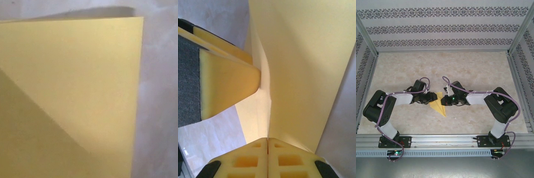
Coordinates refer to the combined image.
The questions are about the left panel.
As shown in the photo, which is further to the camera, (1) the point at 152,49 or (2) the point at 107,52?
(1) the point at 152,49

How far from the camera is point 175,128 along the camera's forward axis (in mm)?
163

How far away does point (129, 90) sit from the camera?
0.128 m

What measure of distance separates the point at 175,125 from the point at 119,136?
0.046m

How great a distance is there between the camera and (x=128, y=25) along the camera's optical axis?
120mm

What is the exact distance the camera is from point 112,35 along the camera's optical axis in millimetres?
114

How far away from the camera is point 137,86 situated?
132mm

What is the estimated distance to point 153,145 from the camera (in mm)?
150

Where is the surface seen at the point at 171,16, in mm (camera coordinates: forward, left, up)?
(143, -33, 29)

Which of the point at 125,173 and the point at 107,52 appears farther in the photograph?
the point at 125,173

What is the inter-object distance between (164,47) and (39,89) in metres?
0.069

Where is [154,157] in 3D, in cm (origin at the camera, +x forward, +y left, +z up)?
(15.3, -3.0, -3.2)

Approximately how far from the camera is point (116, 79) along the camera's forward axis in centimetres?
12.0

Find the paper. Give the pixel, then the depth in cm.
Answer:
(58,72), 9.8 cm

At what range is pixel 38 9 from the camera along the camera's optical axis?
0.090m

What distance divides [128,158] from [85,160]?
0.049 metres

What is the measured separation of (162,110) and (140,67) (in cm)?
2.9
